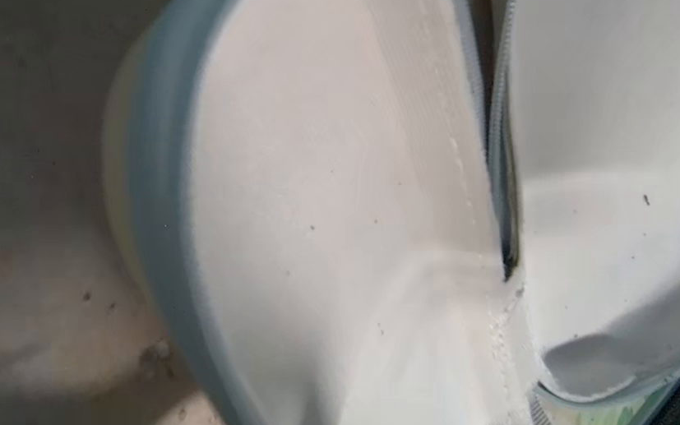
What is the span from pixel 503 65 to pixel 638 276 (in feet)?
0.33

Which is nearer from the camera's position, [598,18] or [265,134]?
[265,134]

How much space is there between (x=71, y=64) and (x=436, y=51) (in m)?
0.06

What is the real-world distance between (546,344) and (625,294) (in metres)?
0.03

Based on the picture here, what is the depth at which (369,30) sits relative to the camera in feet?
0.30

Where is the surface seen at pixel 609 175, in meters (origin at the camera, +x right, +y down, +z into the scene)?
(0.074, -0.010, 0.163)

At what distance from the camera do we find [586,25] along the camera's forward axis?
13.5 cm

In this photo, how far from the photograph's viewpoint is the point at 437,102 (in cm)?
10.7

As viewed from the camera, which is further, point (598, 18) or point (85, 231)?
point (598, 18)

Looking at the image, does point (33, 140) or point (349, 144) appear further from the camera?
point (349, 144)

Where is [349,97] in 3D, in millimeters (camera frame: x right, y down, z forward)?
(1, -19, 94)

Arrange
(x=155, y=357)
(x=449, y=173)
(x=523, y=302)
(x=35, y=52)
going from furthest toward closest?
(x=523, y=302), (x=449, y=173), (x=155, y=357), (x=35, y=52)

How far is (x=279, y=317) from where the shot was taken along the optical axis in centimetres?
10.0

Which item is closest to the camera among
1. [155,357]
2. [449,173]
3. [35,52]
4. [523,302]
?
[35,52]

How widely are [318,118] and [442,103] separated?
0.097 feet

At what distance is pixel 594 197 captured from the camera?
0.535ft

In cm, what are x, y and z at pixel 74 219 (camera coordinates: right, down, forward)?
(-3.9, 0.1, 7.8)

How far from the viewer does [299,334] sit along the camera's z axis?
0.10 metres

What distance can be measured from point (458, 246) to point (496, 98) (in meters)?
0.03

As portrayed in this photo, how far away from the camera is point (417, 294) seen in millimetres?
127

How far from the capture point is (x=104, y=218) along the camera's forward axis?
81 millimetres

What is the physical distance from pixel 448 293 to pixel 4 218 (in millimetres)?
95

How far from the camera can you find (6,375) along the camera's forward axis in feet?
0.26
